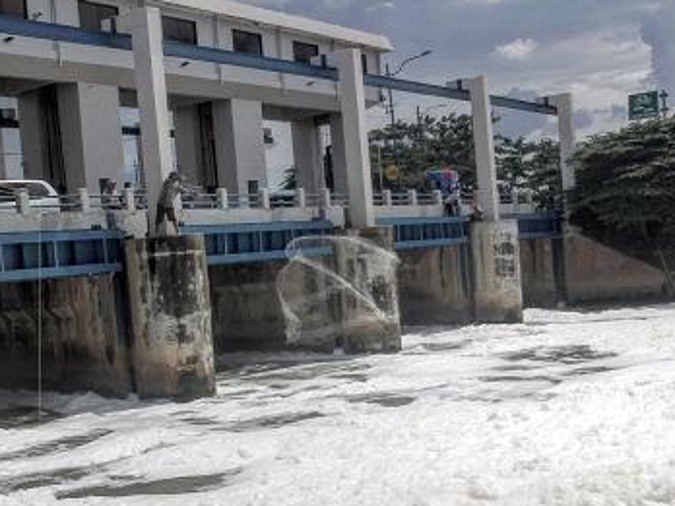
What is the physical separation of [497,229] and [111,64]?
17579 millimetres

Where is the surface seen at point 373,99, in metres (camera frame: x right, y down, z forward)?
(1.85, -7.81, 50.15)

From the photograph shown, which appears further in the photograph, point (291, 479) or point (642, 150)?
point (642, 150)

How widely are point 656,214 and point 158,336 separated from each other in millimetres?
29342

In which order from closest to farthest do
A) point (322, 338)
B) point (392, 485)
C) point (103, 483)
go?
1. point (392, 485)
2. point (103, 483)
3. point (322, 338)

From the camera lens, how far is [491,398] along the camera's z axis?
22066 mm

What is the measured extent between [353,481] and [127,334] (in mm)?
13986

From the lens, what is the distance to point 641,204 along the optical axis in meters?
46.9

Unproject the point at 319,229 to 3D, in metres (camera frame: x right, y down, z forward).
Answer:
(-0.65, -0.80, 34.16)

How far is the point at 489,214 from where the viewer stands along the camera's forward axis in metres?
43.2

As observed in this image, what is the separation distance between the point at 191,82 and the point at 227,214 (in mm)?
11827

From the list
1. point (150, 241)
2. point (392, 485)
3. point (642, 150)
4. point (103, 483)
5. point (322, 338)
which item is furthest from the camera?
point (642, 150)

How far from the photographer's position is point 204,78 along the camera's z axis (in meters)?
40.7

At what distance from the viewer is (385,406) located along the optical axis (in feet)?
73.4

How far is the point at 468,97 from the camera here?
146ft

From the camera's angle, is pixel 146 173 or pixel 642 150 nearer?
pixel 146 173

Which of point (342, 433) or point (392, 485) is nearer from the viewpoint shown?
point (392, 485)

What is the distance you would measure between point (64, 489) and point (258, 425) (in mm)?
5786

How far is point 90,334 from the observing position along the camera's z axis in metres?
27.0

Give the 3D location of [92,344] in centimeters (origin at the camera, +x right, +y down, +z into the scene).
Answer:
(-689, 257, 2695)

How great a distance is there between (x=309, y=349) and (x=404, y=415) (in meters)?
16.2

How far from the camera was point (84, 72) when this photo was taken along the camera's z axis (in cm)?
3696

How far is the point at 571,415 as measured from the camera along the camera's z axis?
53.9 feet
